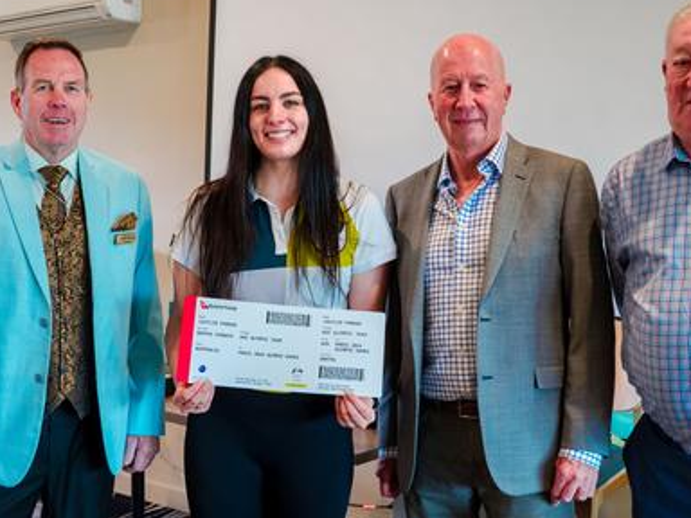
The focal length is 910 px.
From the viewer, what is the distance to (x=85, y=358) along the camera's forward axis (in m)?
2.02

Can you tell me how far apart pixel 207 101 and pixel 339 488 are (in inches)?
93.4

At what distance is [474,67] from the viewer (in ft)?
6.52

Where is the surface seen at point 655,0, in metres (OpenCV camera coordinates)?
(0.96, -0.80, 2.92)

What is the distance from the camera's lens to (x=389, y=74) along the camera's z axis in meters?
3.45

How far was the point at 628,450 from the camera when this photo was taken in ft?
6.34

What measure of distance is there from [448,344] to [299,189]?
0.47 m

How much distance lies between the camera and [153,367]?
212 cm

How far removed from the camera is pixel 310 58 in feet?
11.9

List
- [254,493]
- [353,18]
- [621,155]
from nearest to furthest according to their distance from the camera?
1. [254,493]
2. [621,155]
3. [353,18]

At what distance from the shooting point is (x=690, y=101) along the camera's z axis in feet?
5.89

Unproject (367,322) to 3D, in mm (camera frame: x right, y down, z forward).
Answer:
(46, 134, 1910)

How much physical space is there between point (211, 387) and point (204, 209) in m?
0.41

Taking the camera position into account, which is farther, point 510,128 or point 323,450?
point 510,128

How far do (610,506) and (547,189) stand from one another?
173cm

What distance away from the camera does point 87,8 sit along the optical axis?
4224mm

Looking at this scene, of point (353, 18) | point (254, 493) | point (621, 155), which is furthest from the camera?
point (353, 18)

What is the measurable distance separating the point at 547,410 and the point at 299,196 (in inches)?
27.5

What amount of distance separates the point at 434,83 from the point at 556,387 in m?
0.72

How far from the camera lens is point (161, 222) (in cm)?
434

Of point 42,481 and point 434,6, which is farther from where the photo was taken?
point 434,6

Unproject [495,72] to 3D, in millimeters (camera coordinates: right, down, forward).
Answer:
(323, -403, 2007)

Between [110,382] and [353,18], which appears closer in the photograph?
[110,382]
